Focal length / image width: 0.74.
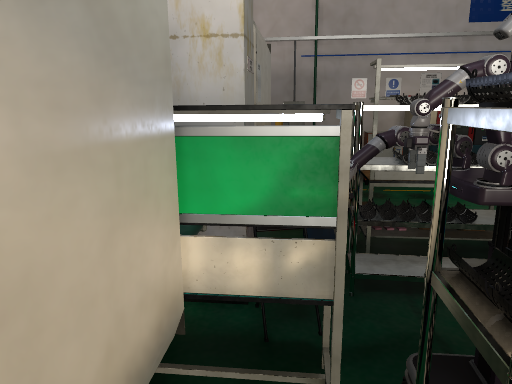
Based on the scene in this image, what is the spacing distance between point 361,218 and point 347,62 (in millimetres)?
5633

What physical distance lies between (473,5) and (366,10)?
1988mm

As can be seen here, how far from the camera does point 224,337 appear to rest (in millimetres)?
2607

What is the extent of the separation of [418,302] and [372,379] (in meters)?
1.067

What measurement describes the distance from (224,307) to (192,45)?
1.951m

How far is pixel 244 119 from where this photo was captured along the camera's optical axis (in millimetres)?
1689

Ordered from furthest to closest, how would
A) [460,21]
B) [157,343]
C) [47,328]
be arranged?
[460,21] → [157,343] → [47,328]

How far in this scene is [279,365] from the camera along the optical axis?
232.3 centimetres

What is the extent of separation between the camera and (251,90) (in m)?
3.043

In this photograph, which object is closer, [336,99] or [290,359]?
[290,359]

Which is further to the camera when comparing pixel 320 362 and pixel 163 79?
pixel 320 362

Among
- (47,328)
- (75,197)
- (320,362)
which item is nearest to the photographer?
(47,328)

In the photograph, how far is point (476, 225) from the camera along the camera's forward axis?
2.877 meters

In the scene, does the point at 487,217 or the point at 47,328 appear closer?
the point at 47,328

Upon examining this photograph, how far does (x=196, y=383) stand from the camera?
2179mm

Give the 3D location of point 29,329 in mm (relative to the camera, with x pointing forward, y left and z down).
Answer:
(590, 348, 211)

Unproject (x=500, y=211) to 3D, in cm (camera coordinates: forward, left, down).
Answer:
(169.9, -108.2, 8.6)

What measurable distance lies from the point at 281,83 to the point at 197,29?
18.467ft

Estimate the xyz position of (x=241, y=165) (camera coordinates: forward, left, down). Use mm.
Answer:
(1526, 58, -105)

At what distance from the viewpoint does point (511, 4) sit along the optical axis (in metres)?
7.248

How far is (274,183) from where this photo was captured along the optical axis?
1.527m

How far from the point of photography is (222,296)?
1.653 meters

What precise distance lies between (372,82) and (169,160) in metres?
7.450
